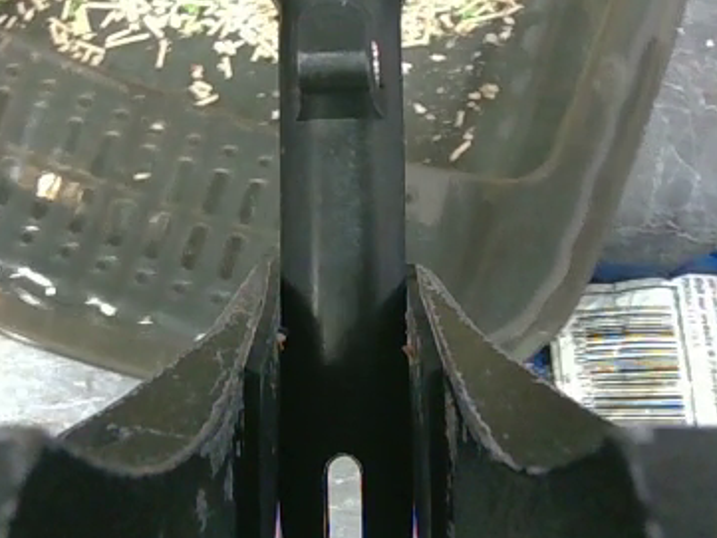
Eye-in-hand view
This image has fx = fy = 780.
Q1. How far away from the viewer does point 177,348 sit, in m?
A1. 0.204m.

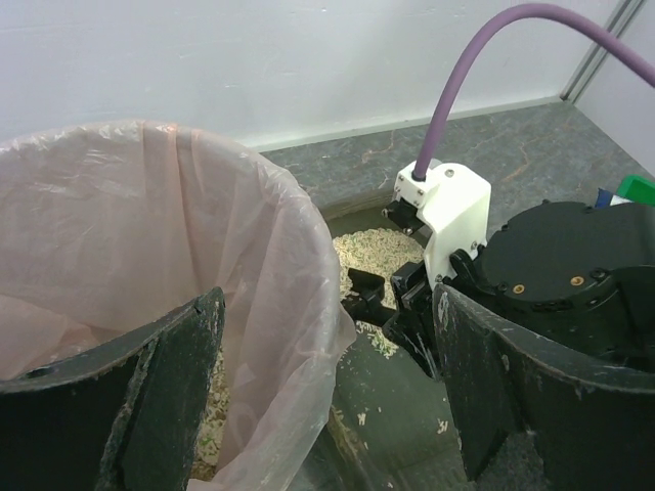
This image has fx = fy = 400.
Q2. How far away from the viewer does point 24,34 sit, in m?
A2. 0.438m.

